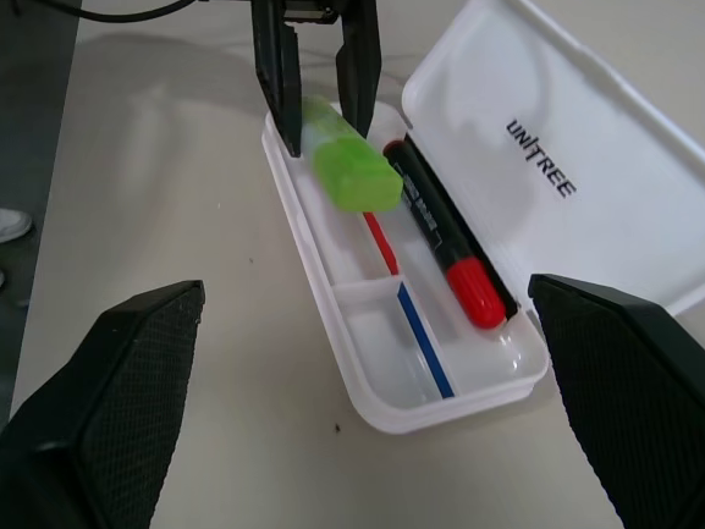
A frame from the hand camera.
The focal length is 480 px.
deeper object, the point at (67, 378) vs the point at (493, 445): point at (493, 445)
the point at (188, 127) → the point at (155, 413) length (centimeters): 25
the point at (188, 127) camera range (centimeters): 29
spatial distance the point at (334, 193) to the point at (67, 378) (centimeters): 13
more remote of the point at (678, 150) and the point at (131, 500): point at (678, 150)
